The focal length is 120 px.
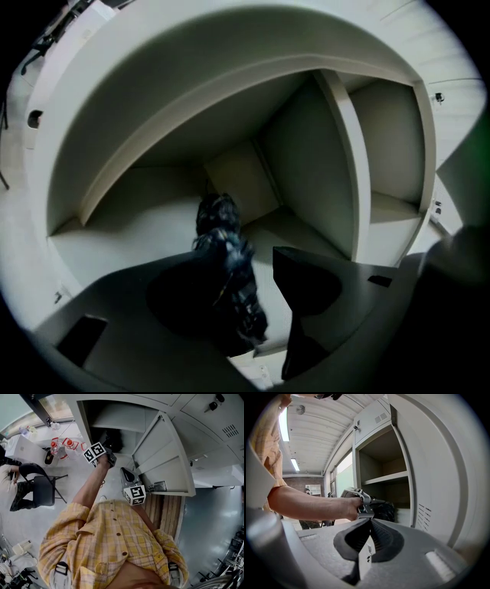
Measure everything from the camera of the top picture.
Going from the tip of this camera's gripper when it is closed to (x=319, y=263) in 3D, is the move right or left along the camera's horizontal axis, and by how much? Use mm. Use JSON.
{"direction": "right", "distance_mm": 33}

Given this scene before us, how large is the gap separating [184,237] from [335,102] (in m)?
0.220

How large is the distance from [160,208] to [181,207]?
4.9 cm

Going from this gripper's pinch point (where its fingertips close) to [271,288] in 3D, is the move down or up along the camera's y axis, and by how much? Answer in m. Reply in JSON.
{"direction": "down", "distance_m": 0.138}

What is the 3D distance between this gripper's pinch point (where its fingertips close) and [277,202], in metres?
0.370

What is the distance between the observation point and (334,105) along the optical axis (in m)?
0.061

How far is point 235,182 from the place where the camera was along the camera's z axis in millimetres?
441

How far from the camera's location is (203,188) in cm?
33.3

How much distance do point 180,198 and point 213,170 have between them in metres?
0.255

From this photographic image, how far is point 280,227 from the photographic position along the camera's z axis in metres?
0.346

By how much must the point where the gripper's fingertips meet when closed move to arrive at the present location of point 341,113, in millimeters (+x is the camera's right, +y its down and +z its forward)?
(65, -114, -48)

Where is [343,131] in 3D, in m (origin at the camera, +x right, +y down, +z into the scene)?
(0.077, -0.049, 0.068)

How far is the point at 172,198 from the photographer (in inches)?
6.33

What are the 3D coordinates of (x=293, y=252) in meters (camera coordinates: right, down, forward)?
(0.035, 0.042, 0.075)

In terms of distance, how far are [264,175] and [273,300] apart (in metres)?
0.387

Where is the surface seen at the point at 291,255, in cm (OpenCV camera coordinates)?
(3.1, 4.2, 7.1)

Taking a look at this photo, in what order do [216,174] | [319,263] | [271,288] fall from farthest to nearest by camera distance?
1. [216,174]
2. [271,288]
3. [319,263]

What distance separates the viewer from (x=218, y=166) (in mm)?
419

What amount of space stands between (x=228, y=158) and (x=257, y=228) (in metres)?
0.279

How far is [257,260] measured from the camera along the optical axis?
27.5 centimetres

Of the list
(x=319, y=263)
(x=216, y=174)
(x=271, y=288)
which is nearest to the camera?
(x=319, y=263)

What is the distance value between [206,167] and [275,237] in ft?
1.109

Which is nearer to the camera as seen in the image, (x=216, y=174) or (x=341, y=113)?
(x=341, y=113)

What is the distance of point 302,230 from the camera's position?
28.7 centimetres

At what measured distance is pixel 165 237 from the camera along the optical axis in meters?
0.112

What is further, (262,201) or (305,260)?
(262,201)
